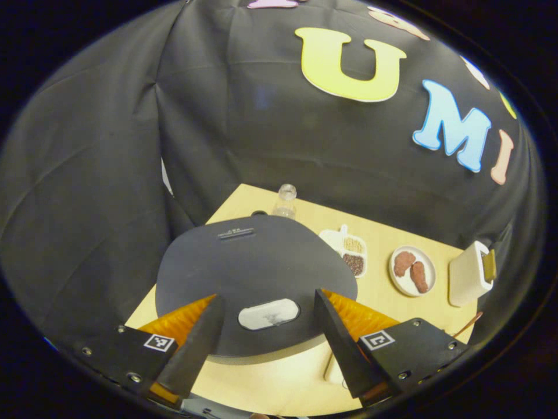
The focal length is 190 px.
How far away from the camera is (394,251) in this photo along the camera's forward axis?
519 millimetres

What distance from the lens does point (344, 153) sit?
584 mm

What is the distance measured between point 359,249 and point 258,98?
65.9 centimetres

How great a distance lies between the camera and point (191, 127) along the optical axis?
0.64 m

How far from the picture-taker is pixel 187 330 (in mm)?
79

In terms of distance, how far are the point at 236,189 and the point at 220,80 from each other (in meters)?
0.51

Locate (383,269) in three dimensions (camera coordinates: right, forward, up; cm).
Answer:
(33.6, 49.8, -21.0)

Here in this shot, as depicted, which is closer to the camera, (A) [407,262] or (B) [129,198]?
(A) [407,262]

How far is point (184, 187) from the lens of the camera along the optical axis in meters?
0.87

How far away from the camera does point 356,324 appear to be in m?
0.09

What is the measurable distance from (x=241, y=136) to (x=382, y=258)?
27.67 inches

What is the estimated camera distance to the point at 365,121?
0.49m

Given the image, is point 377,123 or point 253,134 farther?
point 253,134

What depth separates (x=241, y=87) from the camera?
1.672ft

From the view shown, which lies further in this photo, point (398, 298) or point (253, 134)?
point (253, 134)

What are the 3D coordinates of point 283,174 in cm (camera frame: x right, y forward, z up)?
(2.0, 71.1, 15.5)

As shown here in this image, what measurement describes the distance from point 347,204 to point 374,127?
35.4cm
